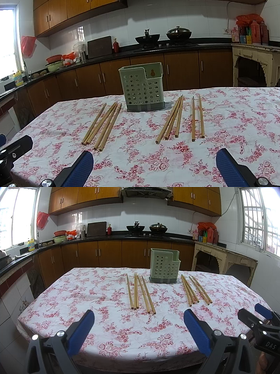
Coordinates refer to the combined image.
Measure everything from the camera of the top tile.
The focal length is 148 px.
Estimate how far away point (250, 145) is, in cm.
26.5
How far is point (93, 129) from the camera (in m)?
0.406
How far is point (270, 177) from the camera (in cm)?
18.2
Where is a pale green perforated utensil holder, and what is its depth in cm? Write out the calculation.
Pixel: (143, 90)
Endpoints: (122, 90), (162, 85)
Span in pixels = √((162 − 122)² + (90 − 85)²) = 40 px
Real span ≈ 12.9 cm
Distance from the camera = focal length × real span / span in pixels = 148 × 12.9 / 40 = 47.7 cm
